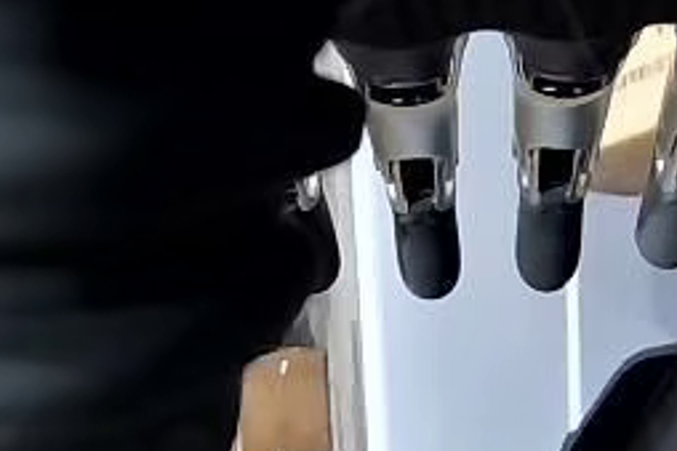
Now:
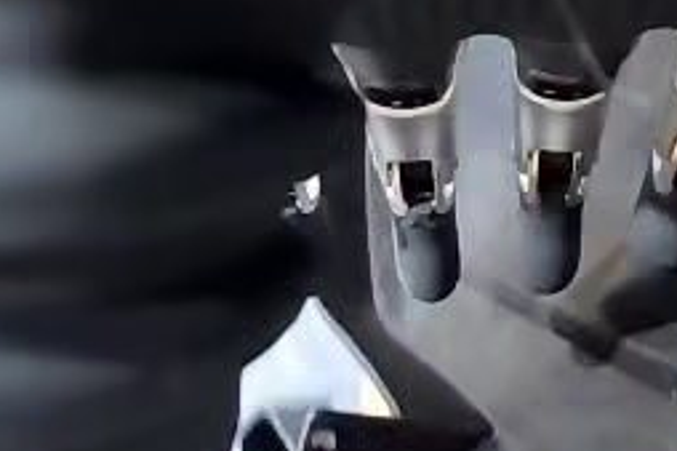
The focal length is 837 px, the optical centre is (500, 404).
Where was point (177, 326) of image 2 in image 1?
on the gripper
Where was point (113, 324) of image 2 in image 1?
on the gripper
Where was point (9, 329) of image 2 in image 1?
on the gripper
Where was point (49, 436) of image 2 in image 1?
on the gripper
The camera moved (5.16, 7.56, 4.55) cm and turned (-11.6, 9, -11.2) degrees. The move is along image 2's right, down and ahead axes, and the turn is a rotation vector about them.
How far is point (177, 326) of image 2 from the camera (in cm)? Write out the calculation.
Match in image 1: it moves with the camera, so can't triangulate
Depth ≈ 6.3 cm
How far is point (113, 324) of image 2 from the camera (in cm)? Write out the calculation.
Match in image 1: it moves with the camera, so can't triangulate
Depth ≈ 6.0 cm
